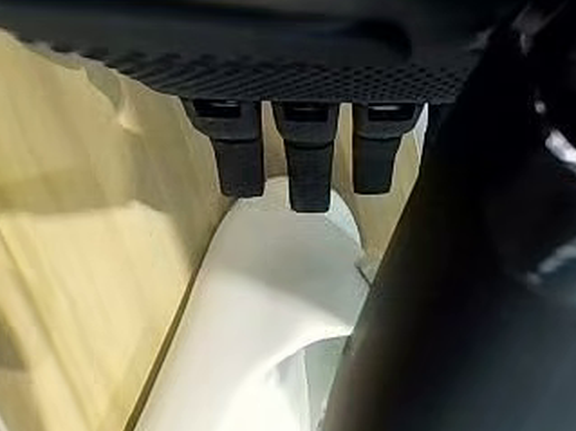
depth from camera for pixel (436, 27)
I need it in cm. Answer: 5.9cm
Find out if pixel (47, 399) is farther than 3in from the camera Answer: Yes
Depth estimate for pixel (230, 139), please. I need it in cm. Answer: 15.0cm
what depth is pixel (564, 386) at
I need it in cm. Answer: 5.0cm
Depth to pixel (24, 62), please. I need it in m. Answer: 0.141m
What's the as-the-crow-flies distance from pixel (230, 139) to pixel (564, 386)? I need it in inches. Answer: 4.5in
